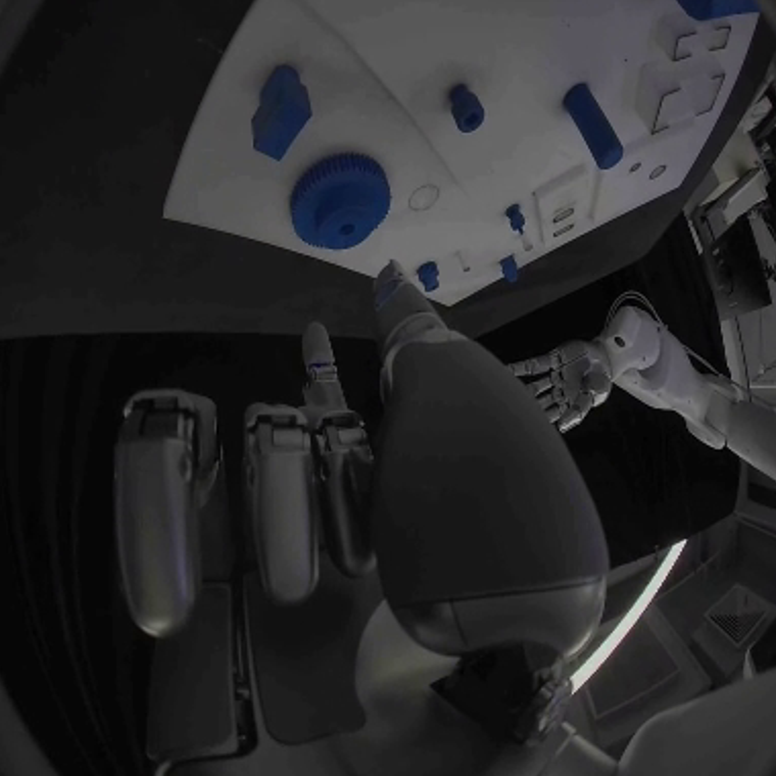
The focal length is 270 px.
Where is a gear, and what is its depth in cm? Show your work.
Pixel: (340, 203)
Edges: (340, 154), (340, 250)
Size in the image = 250 - 154 = 96 px
Real size ~ 5.0 cm
Depth = focal length * real size / size in the image = 270 * 5.0 / 96 = 14.1 cm
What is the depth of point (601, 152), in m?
0.094
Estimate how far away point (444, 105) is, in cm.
10.3
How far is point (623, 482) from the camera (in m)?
0.850
